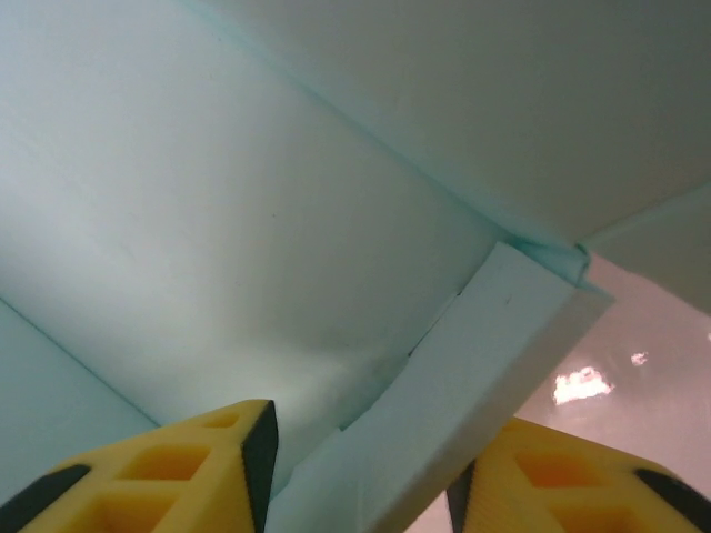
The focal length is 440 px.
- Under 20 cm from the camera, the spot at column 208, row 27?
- Yes
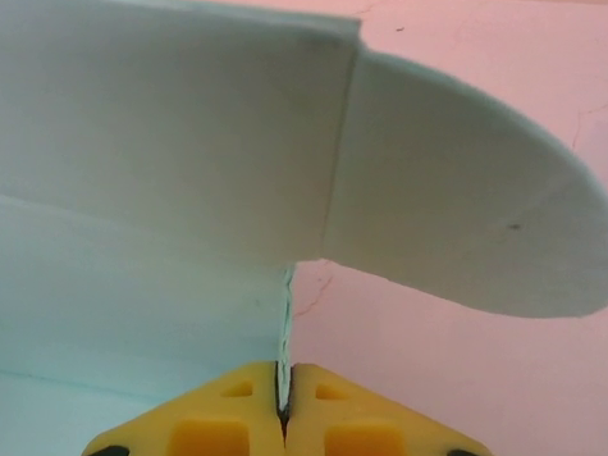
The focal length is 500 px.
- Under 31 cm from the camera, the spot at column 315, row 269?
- Yes
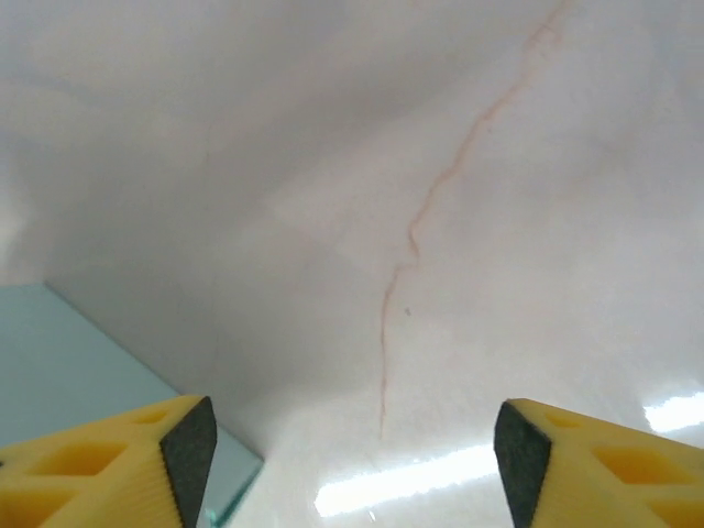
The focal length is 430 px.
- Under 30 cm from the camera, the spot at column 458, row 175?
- Yes
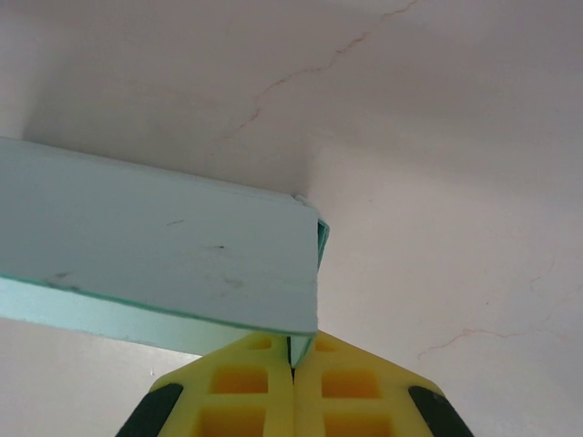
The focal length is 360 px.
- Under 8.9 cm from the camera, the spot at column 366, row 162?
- No
